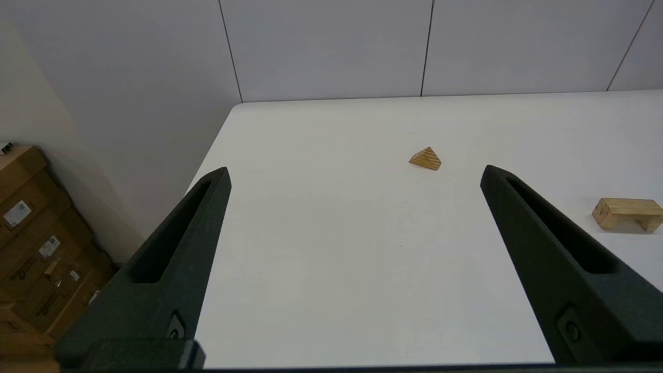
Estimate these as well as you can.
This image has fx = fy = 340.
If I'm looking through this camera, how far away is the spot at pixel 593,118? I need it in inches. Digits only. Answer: 25.1
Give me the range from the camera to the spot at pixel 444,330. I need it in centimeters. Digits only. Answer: 33.1
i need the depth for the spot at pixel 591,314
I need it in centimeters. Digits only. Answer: 7.0
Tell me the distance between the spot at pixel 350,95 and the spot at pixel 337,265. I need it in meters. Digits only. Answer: 0.443
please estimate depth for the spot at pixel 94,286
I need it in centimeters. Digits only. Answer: 103.8
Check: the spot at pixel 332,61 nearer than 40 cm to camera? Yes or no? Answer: No
